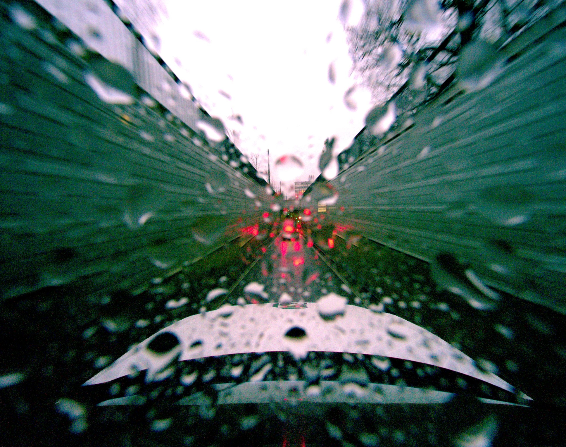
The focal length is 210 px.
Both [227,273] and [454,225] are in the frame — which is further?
[227,273]

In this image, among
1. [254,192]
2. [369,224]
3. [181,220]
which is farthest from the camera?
[254,192]

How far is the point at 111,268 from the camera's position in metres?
2.50

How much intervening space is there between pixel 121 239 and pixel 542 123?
4.98m

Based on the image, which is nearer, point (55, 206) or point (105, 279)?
point (55, 206)

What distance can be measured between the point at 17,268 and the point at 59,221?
474 mm

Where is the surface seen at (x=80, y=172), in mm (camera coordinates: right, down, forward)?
(-2118, -499, 2175)

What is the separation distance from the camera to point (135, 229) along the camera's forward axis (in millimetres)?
2916

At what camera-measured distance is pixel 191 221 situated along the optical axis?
4605mm

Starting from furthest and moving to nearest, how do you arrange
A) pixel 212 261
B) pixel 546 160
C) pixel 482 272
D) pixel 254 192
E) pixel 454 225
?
pixel 254 192, pixel 212 261, pixel 454 225, pixel 482 272, pixel 546 160

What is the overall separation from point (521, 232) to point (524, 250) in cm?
19

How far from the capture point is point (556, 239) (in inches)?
85.1

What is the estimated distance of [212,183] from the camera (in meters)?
5.96

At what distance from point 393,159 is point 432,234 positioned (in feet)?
7.33

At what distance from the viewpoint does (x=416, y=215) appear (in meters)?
4.49

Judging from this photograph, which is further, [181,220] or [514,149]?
[181,220]

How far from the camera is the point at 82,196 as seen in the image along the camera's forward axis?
220cm

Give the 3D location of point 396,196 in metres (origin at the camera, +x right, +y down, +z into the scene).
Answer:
(2.76, -0.63, 5.35)

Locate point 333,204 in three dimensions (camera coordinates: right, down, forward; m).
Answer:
(3.31, -1.26, 15.02)

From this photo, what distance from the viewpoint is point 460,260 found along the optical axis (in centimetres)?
332

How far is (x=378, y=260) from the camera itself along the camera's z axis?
6.55 m

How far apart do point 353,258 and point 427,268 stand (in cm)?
426

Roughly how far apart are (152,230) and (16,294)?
66.8 inches
